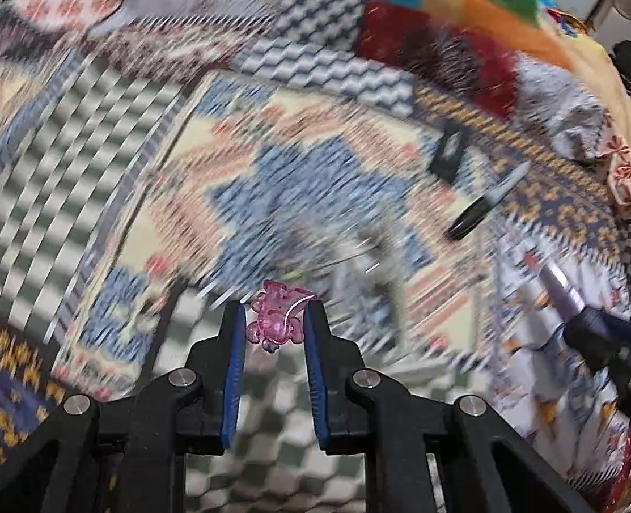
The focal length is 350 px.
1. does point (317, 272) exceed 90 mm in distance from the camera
Yes
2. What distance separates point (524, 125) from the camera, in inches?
14 in or so.
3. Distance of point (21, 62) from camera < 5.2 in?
No
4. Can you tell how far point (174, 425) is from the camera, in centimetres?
Estimated at 6 cm.
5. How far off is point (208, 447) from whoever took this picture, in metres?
That's 0.07 m.
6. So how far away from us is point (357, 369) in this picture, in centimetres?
About 9 cm.
